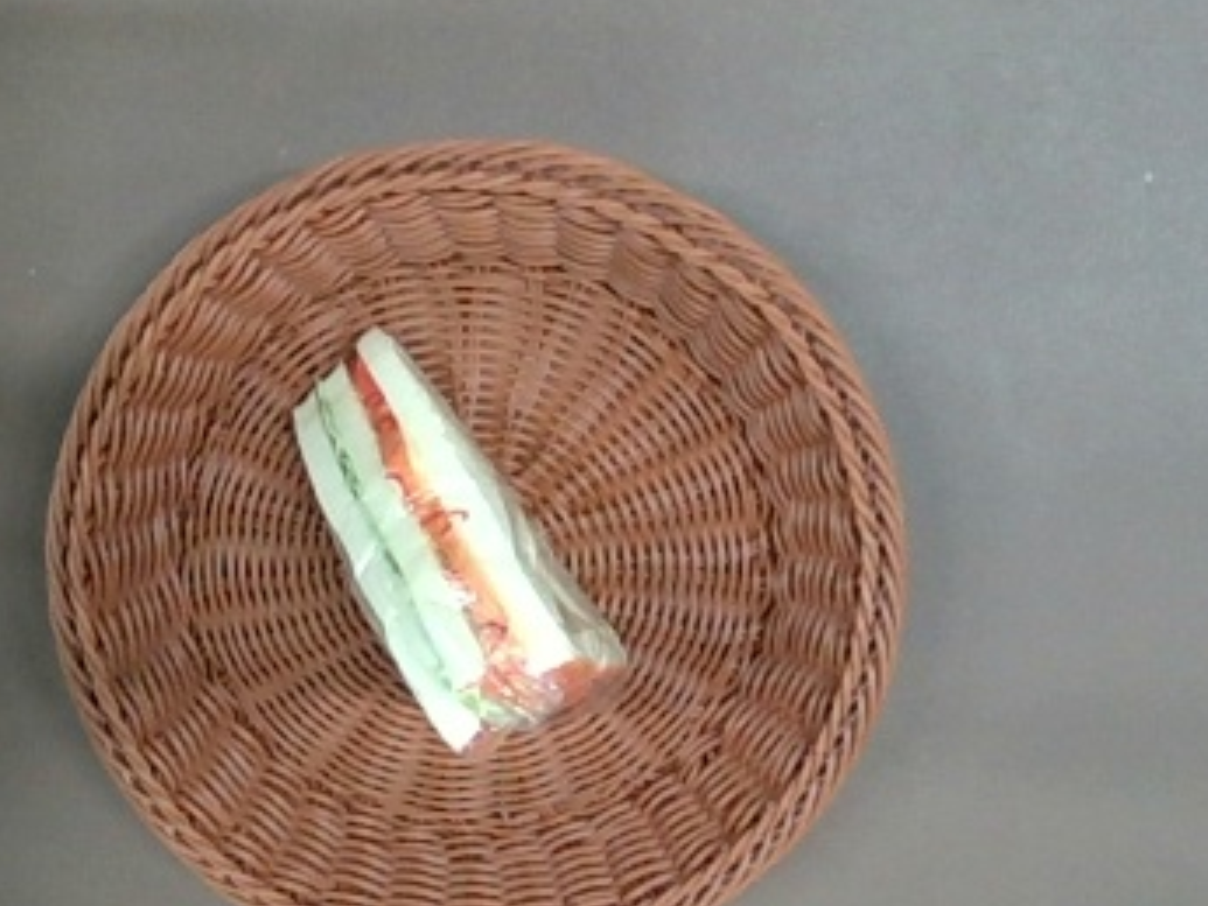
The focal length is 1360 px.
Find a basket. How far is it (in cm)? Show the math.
Location: (726, 750)
Edges: (47, 559), (905, 559)
Apparent size = 905 - 47 = 858 px
Real size: about 29.3 cm
Distance from the camera = focal length * real size / apparent size = 1360 * 29.3 / 858 = 46.4 cm
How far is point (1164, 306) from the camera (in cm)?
48.5
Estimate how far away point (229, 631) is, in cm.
51.1
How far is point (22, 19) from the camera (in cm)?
48.7
